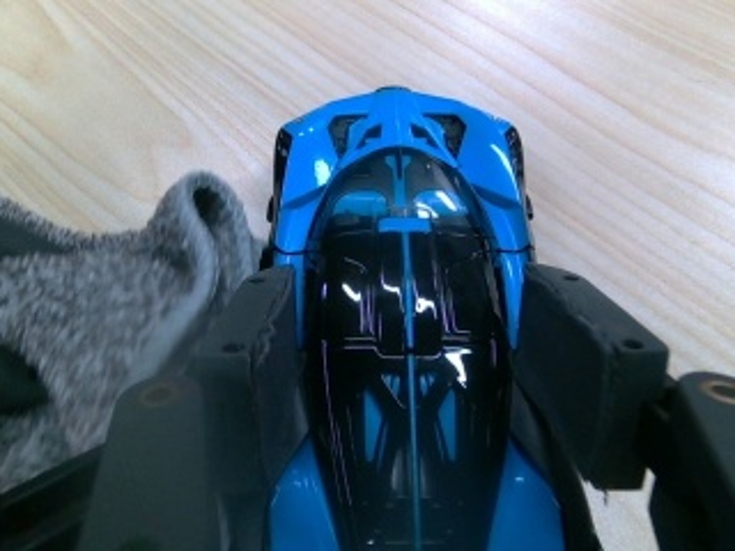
Say the depth of the cloth at (95, 311). Tell me briefly.
Maybe 92 millimetres.
Say the depth of the car at (407, 311). Tell me briefly.
Maybe 100 millimetres.
Say the depth of point (318, 196). Tell me briefly.
Maybe 127 millimetres.
Say the depth of point (467, 510). Tell me briefly.
Maybe 91 millimetres.
Say the depth of point (437, 320). Tell me briefly.
Maybe 100 millimetres.
Say the depth of point (86, 458). Tell me briefly.
Maybe 61 millimetres.
What is the distance between the car at (407, 311) and the cloth at (95, 311), measured point to point? Tell me briefly.
About 59 millimetres, straight-line.
